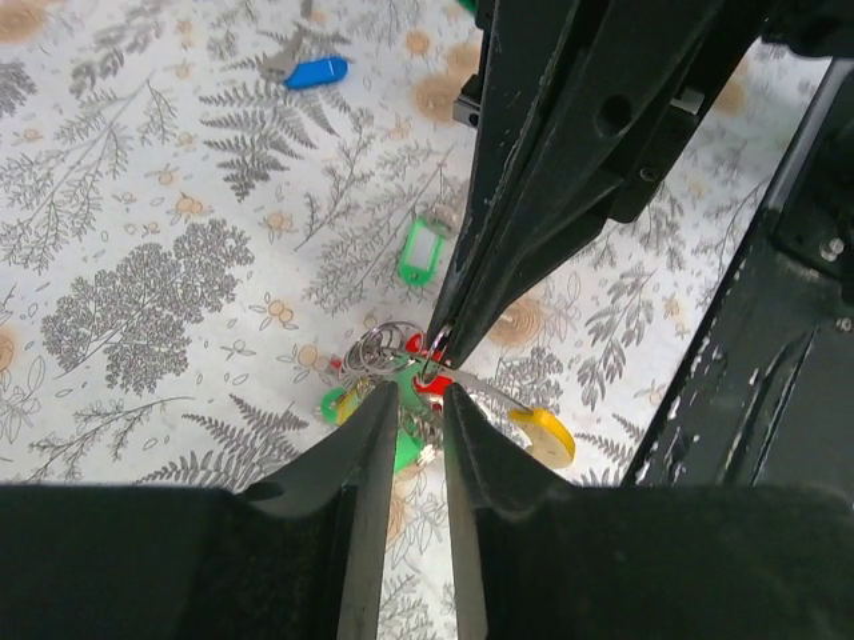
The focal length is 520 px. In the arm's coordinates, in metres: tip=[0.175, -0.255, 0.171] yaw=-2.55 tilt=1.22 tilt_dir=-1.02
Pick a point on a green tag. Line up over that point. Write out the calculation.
Green tag: at (419, 256)
Where the gripper would land: (396, 452)
Offset right in the picture ~ 0.013 m
Offset up in the picture ~ 0.123 m
Picture right, in the arm's axes = (cos(yaw), sin(yaw)) = (cos(-2.55), sin(-2.55)) = (-0.830, -0.558)
Picture up, in the arm's axes = (-sin(yaw), cos(yaw)) = (0.558, -0.830)
Move = offset right * picture right + offset up * picture up = 0.013 * (-0.830, -0.558) + 0.123 * (0.558, -0.830) = (0.058, -0.109) m
Target = tip + move = (0.175, -0.255) + (0.058, -0.109) = (0.233, -0.364) m
Length of the move = sqrt(0.058**2 + (-0.109)**2) = 0.123 m
Lined up to begin with (within 0.02 m)? 0.123 >= 0.02, so no
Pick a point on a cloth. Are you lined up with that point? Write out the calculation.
Cloth: at (206, 220)
Where the gripper would land: (396, 452)
Offset right in the picture ~ -0.125 m
Offset up in the picture ~ 0.144 m
Picture right, in the arm's axes = (cos(yaw), sin(yaw)) = (cos(-2.55), sin(-2.55)) = (-0.830, -0.558)
Picture up, in the arm's axes = (-sin(yaw), cos(yaw)) = (0.558, -0.830)
Move = offset right * picture right + offset up * picture up = -0.125 * (-0.830, -0.558) + 0.144 * (0.558, -0.830) = (0.184, -0.050) m
Target = tip + move = (0.175, -0.255) + (0.184, -0.050) = (0.359, -0.305) m
Length of the move = sqrt(0.184**2 + (-0.050)**2) = 0.191 m
Lined up (within 0.02 m)? 0.191 >= 0.02, so no
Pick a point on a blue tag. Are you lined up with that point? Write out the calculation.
Blue tag: at (327, 70)
Where the gripper would land: (396, 452)
Offset right in the picture ~ -0.054 m
Offset up in the picture ~ 0.265 m
Picture right, in the arm's axes = (cos(yaw), sin(yaw)) = (cos(-2.55), sin(-2.55)) = (-0.830, -0.558)
Picture up, in the arm's axes = (-sin(yaw), cos(yaw)) = (0.558, -0.830)
Move = offset right * picture right + offset up * picture up = -0.054 * (-0.830, -0.558) + 0.265 * (0.558, -0.830) = (0.193, -0.190) m
Target = tip + move = (0.175, -0.255) + (0.193, -0.190) = (0.368, -0.445) m
Length of the move = sqrt(0.193**2 + (-0.190)**2) = 0.271 m
Lined up (within 0.02 m)? 0.271 >= 0.02, so no
